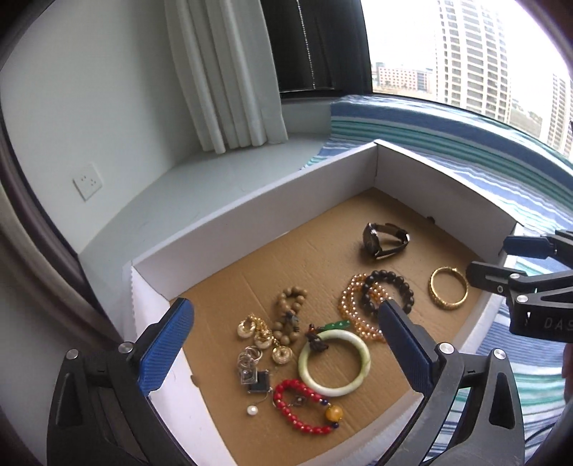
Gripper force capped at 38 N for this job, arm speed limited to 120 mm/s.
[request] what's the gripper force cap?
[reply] 38 N
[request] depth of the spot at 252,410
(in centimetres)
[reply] Looks like 18.0 centimeters.
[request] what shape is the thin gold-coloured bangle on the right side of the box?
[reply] round, like a ring
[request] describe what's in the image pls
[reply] An open white box with a brown base holds assorted bracelets and small jewellery, sitting by a window with tall buildings outside and black gripper parts in view.
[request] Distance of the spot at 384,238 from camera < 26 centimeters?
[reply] No
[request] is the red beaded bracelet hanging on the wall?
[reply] no, it's lying in the box
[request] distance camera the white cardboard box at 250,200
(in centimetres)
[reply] Looks like 29.5 centimeters.
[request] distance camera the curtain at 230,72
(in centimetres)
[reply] It's 52.2 centimeters away.
